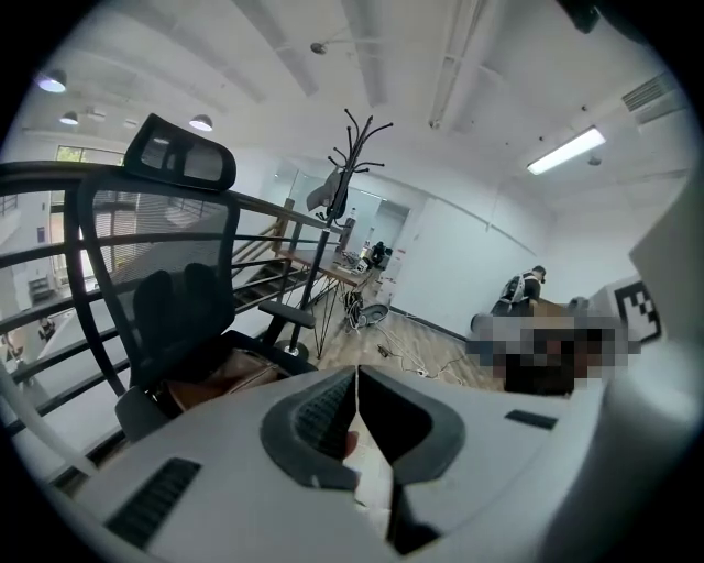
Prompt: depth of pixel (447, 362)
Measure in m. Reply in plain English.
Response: The camera's distance to pixel (447, 362) comes out to 1.87 m.

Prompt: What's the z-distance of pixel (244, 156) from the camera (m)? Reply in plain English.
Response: Measured from the camera, pixel (244, 156) is 2.76 m away.

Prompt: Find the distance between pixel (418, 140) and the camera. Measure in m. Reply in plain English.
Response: In this image, the depth of pixel (418, 140) is roughly 2.18 m.

